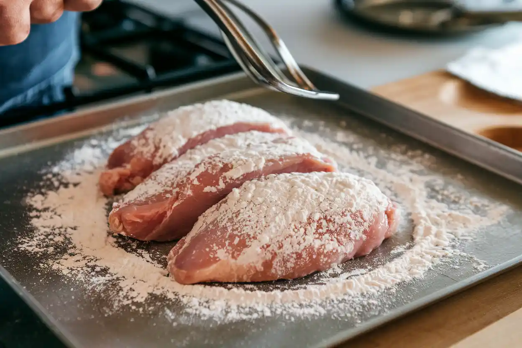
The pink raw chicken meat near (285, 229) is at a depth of 24.5 inches.
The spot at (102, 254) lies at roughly 25.5 inches from the camera.
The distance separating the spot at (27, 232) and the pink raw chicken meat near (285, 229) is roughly 7.9 inches.
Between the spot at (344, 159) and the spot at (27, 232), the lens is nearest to the spot at (27, 232).
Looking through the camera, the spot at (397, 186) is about 28.9 inches away.
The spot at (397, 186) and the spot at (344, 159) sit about 2.5 inches from each other.
